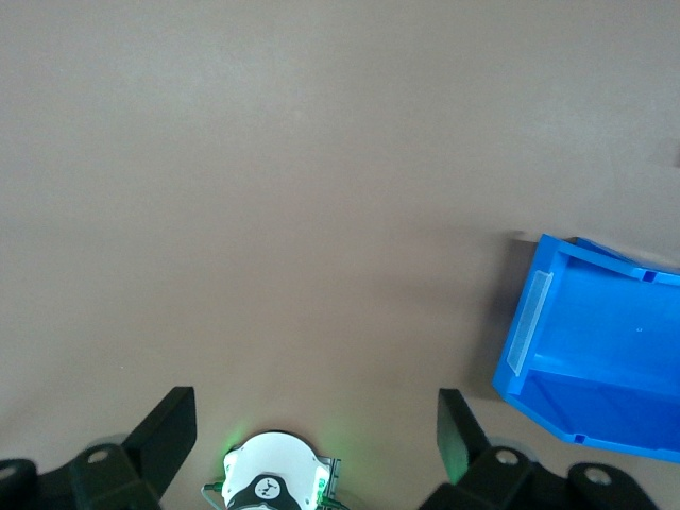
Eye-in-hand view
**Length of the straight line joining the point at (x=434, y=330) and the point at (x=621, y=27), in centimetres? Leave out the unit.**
46.5

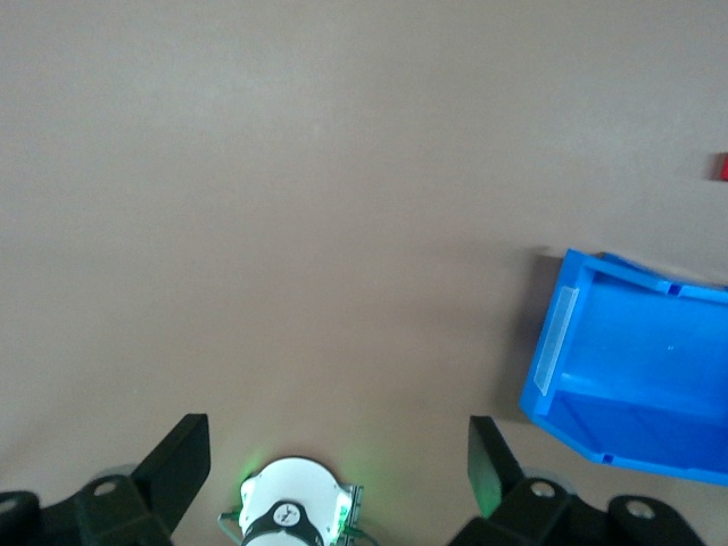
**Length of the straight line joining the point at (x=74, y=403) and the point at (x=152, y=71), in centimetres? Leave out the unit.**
53.0

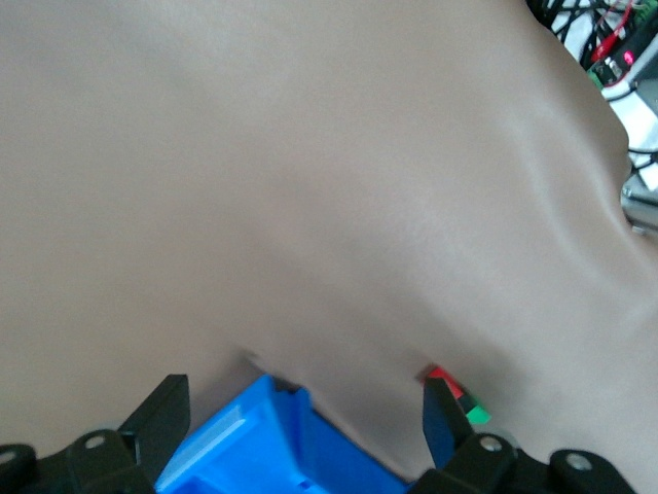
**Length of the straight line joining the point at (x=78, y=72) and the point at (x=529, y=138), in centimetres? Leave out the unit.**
48.2

